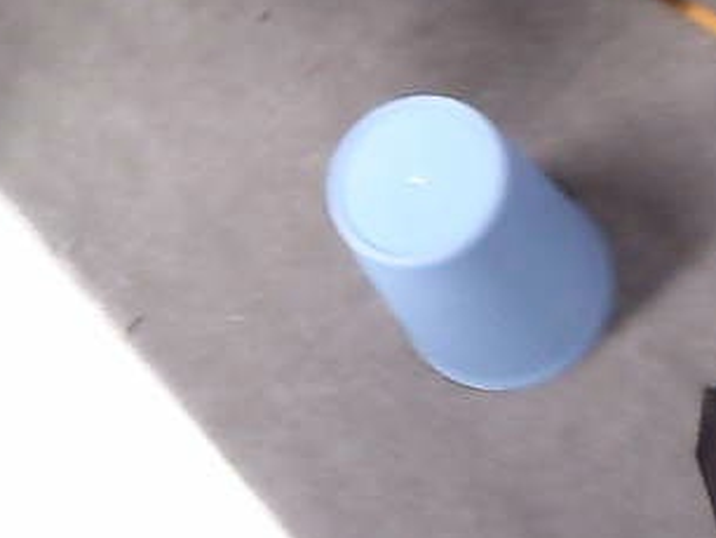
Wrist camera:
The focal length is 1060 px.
Question: Judging by the image, how wide do you think the cup @ (491, 269) is in millimeters?
Answer: 66

Question: The cup @ (491, 269) — depth in millimeters?
Answer: 320

